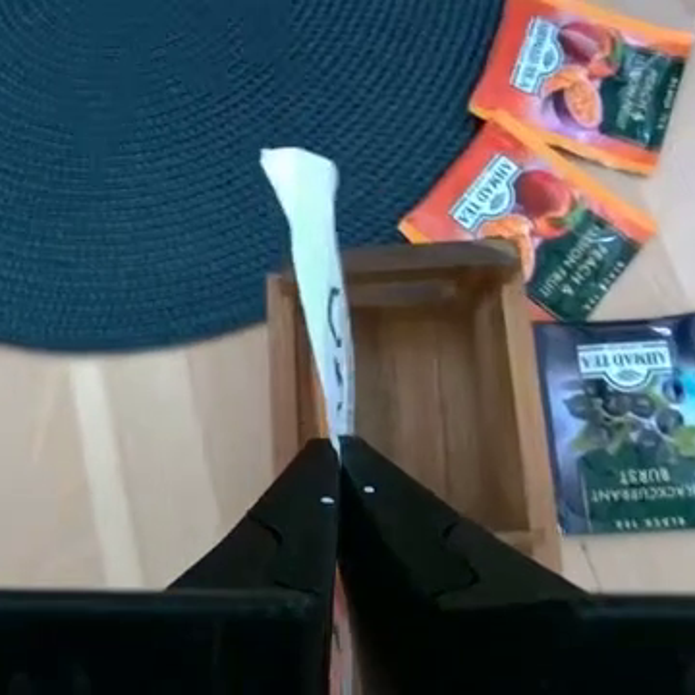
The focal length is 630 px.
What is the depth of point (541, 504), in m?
0.17
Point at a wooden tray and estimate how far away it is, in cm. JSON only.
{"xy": [448, 383], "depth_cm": 22.5}
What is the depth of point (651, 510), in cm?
21.3
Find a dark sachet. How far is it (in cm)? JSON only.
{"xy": [645, 473], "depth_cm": 21.5}
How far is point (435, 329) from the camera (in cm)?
22.6
